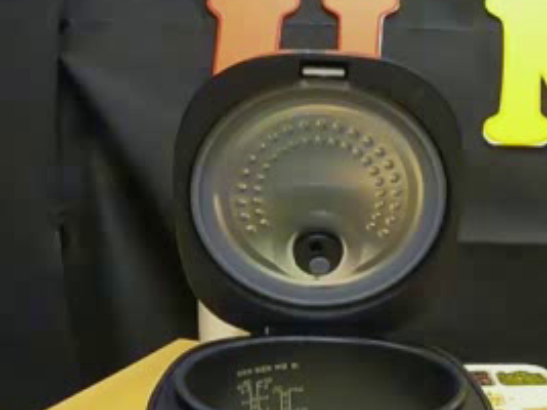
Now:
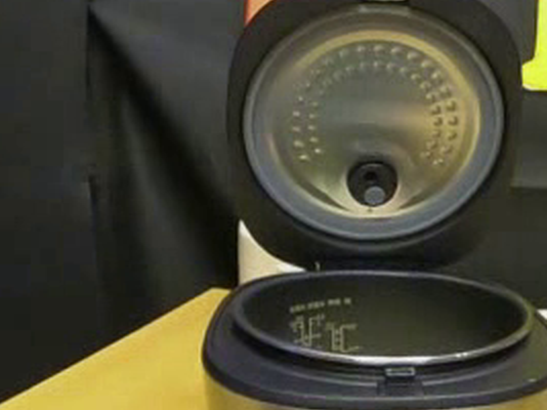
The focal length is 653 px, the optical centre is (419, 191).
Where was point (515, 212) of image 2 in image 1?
[475, 269]
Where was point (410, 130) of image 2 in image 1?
[355, 201]
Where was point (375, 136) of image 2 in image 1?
[320, 207]
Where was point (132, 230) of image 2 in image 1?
[101, 278]
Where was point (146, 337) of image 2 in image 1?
[111, 387]
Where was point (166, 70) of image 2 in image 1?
[134, 123]
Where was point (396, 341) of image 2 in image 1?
[333, 409]
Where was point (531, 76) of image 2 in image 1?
[495, 132]
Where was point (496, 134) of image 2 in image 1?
[439, 206]
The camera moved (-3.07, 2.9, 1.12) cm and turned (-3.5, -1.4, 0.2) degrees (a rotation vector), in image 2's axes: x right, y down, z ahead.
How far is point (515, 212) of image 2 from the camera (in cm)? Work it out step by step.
Same point in image 1: (475, 269)
Lens distortion: too large to triangulate
Estimated depth: about 95.6 cm
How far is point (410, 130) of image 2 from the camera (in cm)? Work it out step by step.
Same point in image 1: (355, 201)
Lens distortion: too large to triangulate
Estimated depth: about 49.0 cm
